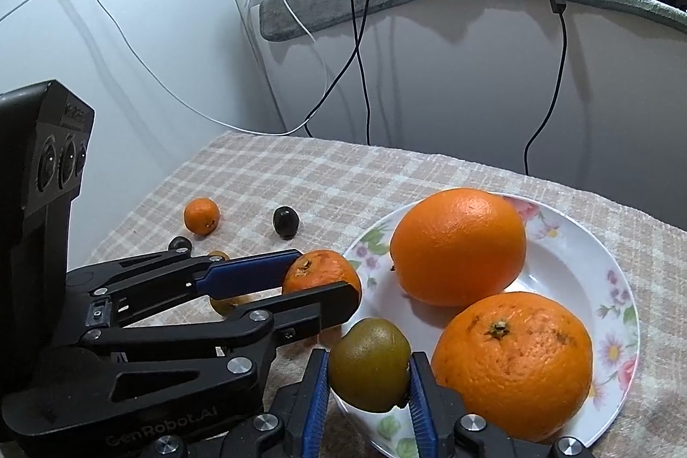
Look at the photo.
> The round flowered plate seen at 568,264 is the destination. Which way should the small oval orange fruit seen at 458,247 be pushed: left or right?
Right.
> Imagine someone sliding the round brown-green fruit seen at 369,363 over to the round flowered plate seen at 568,264. Right or left, in the image?
Right.
> Suppose the round flowered plate seen at 568,264 doesn't move. Would the round brown-green fruit seen at 369,363 have to travel farther from the camera or closer to the camera to reach it?
Farther.
> Would the gripper, opening to 1 cm, be too small for the round brown-green fruit seen at 369,363?
Yes.
> On screen, is the round brown-green fruit seen at 369,363 positioned down or up compared with the round flowered plate seen at 568,264?
Down.
> Which way does the round brown-green fruit seen at 369,363 have to go in the picture to reach the small oval orange fruit seen at 458,247? Up or down?
Up.
> Would a robot that picked up the round brown-green fruit seen at 369,363 and carried it to the small oval orange fruit seen at 458,247 need to move it farther from the camera or closer to the camera?
Farther.
